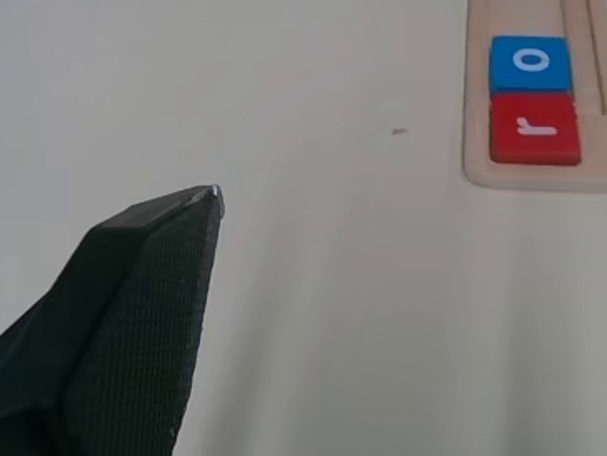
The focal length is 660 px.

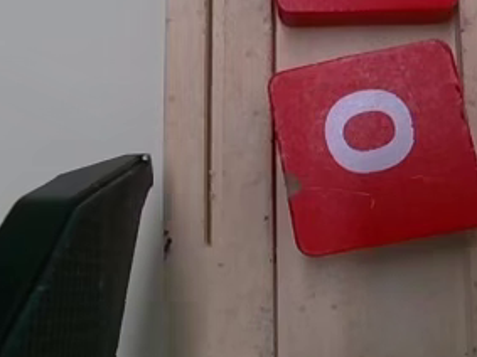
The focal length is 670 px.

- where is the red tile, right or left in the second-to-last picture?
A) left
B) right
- B
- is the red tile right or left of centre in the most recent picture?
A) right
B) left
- A
